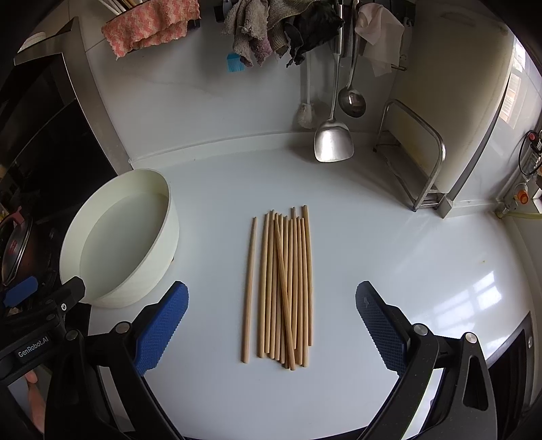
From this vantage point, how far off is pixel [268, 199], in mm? 390
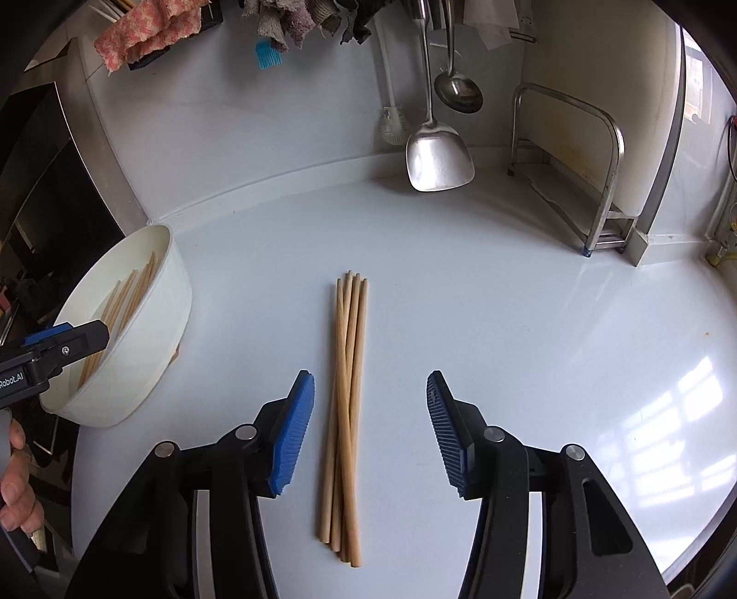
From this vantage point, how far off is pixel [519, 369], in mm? 194
